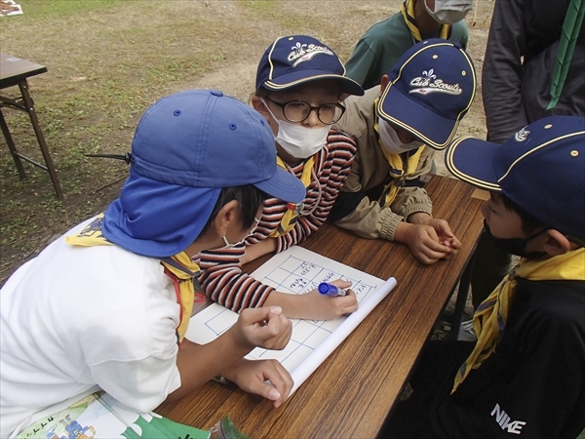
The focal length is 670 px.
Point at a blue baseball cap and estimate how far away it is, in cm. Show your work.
Location: (192, 170)
Edge pixels: (104, 236), (260, 115)
Size in pixels = √((260 − 104)² + (236 − 115)²) = 197 px
True size ≈ 24.6 cm
Distance from the camera = focal length × true size ÷ size in pixels = 670 × 24.6 ÷ 197 = 83.7 cm
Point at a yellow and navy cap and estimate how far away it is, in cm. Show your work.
Location: (531, 170)
Edge pixels: (448, 146), (584, 184)
Size in pixels = √((584 − 448)² + (184 − 146)²) = 141 px
True size ≈ 19.6 cm
Distance from the camera = focal length × true size ÷ size in pixels = 670 × 19.6 ÷ 141 = 93.1 cm
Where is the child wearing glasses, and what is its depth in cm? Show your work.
Location: (302, 154)
Edge pixels: (267, 304), (318, 41)
Size in pixels = √((318 − 267)² + (304 − 41)²) = 268 px
True size ≈ 46.5 cm
Distance from the camera = focal length × true size ÷ size in pixels = 670 × 46.5 ÷ 268 = 116.2 cm
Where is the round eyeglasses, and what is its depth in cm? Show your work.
Location: (306, 109)
Edge pixels: (267, 99), (342, 114)
Size in pixels = √((342 − 267)² + (114 − 99)²) = 76 px
True size ≈ 13.4 cm
Distance from the camera = focal length × true size ÷ size in pixels = 670 × 13.4 ÷ 76 = 118.1 cm
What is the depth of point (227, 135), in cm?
83.4
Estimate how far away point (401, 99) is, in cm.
118.5
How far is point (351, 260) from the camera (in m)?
1.182
